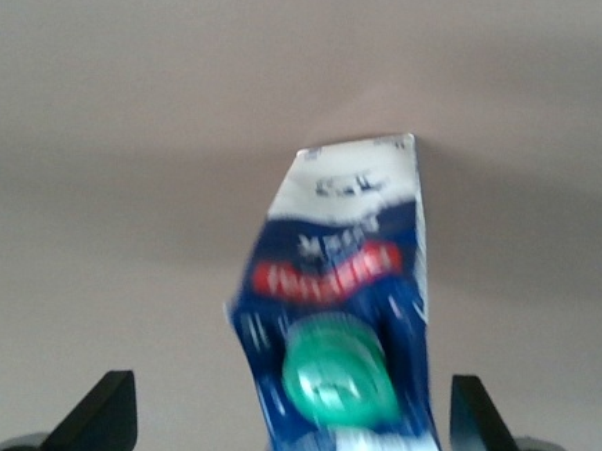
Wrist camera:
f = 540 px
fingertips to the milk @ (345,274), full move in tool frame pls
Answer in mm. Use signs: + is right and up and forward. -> (16, 22, 50)
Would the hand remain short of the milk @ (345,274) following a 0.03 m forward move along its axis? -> Yes
